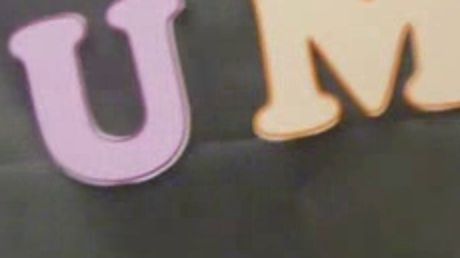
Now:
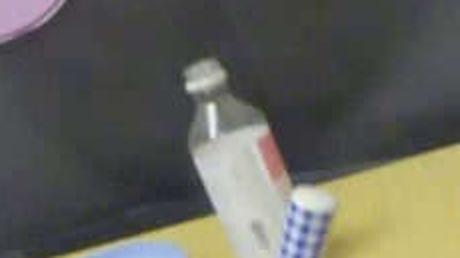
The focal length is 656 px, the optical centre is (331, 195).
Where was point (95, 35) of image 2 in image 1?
[188, 197]
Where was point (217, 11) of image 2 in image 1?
[305, 204]
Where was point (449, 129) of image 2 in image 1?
out of view
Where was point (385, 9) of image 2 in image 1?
[447, 229]
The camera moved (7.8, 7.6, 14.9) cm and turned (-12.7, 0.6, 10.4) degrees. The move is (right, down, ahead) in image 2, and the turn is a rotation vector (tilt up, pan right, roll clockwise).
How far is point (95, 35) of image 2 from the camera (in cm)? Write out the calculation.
In image 1: (188, 197)
Lens distortion: too large to triangulate
Depth ≈ 78.3 cm
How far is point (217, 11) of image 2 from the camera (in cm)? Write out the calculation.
In image 1: (305, 204)
Lens distortion: too large to triangulate
Depth ≈ 76.1 cm
